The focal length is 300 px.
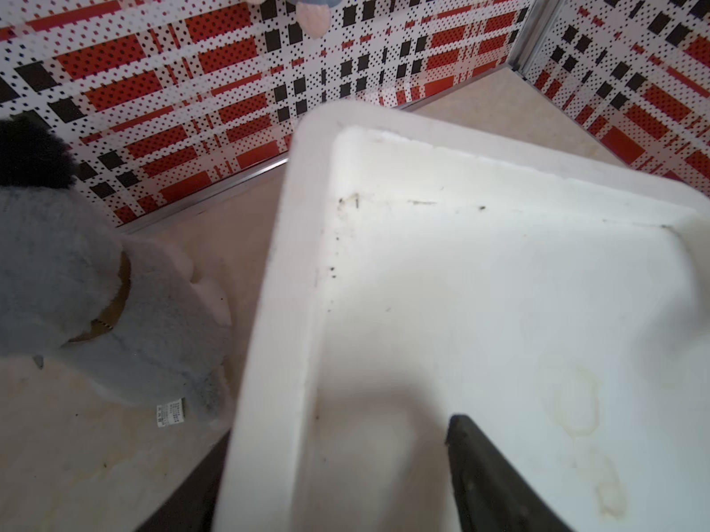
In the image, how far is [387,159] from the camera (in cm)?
11.5

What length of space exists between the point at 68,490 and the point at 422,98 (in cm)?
71.4

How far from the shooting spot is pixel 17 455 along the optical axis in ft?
0.951

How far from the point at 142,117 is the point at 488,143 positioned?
1.280ft

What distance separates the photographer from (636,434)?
0.117 metres

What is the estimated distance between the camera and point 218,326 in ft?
0.998

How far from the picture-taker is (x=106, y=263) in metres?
0.211

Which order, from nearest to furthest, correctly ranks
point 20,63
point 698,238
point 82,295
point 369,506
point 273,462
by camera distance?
point 273,462 → point 369,506 → point 698,238 → point 82,295 → point 20,63

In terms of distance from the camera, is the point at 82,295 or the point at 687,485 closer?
the point at 687,485

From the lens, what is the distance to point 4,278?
16.1 centimetres

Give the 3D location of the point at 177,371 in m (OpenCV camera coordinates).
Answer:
(-0.160, 0.089, 0.269)

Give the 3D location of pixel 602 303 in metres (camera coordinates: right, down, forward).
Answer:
(0.111, 0.015, 0.135)

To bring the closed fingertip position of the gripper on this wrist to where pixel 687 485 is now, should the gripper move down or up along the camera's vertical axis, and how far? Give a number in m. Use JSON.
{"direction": "down", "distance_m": 0.028}

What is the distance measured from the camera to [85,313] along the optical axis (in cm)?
20.5

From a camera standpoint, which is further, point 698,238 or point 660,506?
point 698,238

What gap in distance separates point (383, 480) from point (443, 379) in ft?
0.120

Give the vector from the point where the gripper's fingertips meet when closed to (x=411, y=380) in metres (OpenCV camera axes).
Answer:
(0.020, -0.012, 0.010)

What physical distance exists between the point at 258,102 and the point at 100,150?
197mm

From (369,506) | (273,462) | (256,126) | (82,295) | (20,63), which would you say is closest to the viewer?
(273,462)

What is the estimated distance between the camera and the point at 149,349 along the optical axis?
0.247 meters

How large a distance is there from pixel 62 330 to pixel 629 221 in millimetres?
341

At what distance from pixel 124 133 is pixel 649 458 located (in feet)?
1.617

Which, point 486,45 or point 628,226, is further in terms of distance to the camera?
point 486,45

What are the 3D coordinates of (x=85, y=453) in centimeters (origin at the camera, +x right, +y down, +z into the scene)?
(-26.6, 17.3, 29.4)

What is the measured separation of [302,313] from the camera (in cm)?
8.1

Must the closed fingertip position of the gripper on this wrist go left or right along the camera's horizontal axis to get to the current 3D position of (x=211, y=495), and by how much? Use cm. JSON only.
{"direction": "left", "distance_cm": 3.0}

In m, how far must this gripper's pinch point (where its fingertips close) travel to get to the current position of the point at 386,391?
0.016
